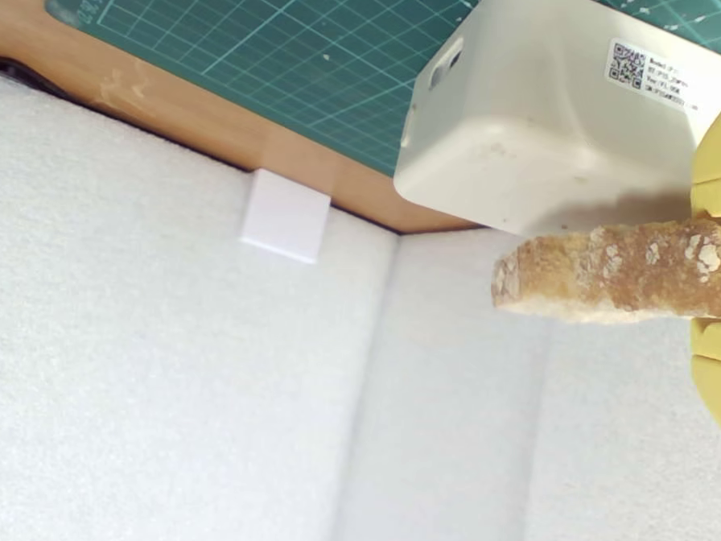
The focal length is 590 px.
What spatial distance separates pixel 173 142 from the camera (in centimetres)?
51.5

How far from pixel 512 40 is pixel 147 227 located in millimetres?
366

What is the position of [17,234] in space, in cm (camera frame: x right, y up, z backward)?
(-25.1, 2.6, -44.5)

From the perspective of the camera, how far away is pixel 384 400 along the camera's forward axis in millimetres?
582

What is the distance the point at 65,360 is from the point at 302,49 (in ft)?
1.004

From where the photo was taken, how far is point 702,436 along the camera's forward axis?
35.2 centimetres

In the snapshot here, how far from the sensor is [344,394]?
599mm

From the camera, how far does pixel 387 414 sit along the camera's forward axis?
575mm

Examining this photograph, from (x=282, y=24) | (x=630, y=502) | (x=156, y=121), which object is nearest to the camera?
(x=282, y=24)

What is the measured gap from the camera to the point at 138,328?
0.490m

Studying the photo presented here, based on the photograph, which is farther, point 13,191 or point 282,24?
point 13,191

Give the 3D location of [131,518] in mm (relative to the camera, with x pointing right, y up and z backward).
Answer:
(-183, -198, -483)

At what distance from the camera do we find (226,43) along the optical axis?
32.1 centimetres

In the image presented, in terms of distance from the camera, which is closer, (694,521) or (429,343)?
(694,521)

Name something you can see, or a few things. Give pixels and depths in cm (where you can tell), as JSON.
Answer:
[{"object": "bread", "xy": [678, 271]}, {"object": "box", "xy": [541, 117], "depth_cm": 21.0}]

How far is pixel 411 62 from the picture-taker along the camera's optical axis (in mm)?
295

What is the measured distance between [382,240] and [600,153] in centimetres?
41.7

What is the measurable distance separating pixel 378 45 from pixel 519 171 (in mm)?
101
